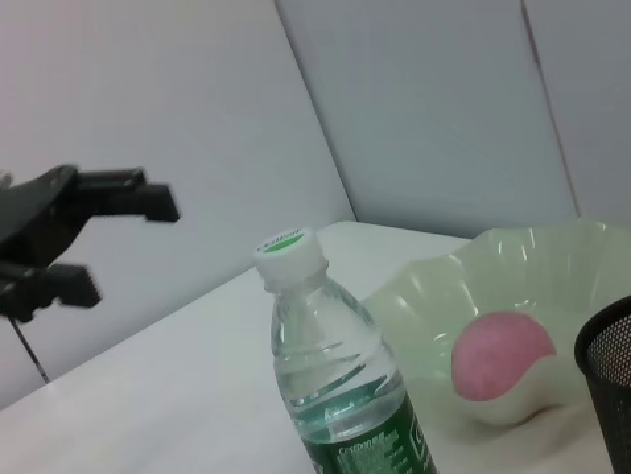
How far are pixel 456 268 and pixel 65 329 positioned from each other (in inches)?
18.05

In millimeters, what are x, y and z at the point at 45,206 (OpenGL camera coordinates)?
(-144, 16, -440)

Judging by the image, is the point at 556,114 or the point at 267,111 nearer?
the point at 556,114

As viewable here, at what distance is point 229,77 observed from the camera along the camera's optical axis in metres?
0.90

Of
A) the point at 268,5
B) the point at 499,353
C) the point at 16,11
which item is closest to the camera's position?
the point at 499,353

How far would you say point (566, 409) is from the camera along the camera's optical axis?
0.47m

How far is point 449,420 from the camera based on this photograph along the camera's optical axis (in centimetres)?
50.9

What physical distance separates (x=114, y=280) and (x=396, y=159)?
33.3 centimetres

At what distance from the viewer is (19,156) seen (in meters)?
0.82

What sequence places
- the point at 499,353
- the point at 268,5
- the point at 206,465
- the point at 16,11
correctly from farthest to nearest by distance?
the point at 268,5
the point at 16,11
the point at 206,465
the point at 499,353

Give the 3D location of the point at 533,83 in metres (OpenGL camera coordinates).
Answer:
(0.171, 0.120, -0.624)

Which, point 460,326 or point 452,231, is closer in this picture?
point 460,326

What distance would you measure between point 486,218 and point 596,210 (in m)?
0.15

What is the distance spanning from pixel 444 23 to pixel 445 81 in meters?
0.06

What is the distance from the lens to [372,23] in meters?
0.77

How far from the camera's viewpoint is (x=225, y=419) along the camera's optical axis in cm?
62.6

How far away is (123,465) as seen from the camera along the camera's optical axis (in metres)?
0.62

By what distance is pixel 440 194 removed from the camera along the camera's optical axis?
81.7cm

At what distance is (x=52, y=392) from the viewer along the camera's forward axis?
0.81 metres

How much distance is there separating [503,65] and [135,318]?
0.49 metres

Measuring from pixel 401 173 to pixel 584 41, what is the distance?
0.32 meters

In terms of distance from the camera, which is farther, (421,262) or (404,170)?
(404,170)

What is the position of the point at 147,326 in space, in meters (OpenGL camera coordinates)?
(-0.188, -0.101, -0.908)
